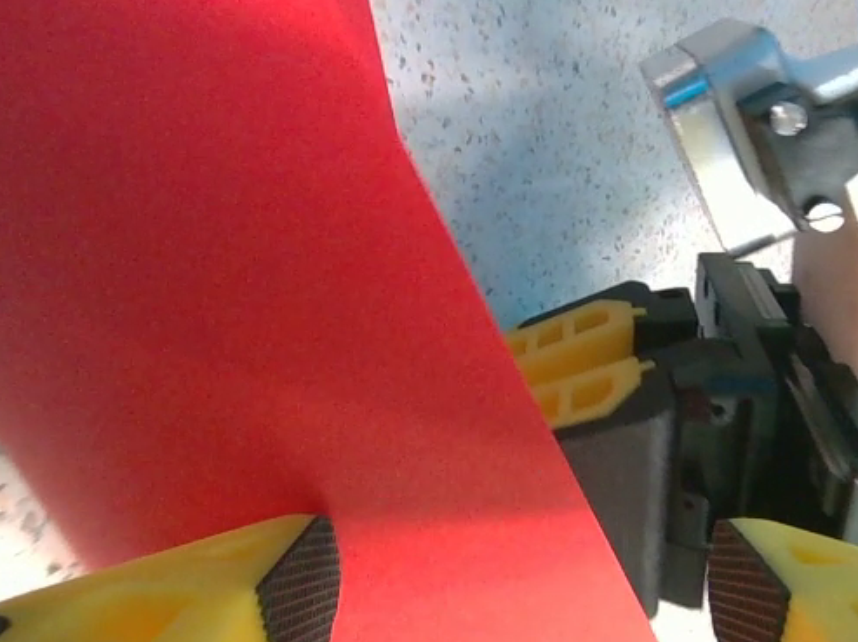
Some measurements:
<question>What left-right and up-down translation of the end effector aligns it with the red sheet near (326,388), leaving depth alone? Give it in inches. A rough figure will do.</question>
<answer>1 to the left and 1 up</answer>
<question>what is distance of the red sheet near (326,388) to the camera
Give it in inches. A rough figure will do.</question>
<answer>4</answer>
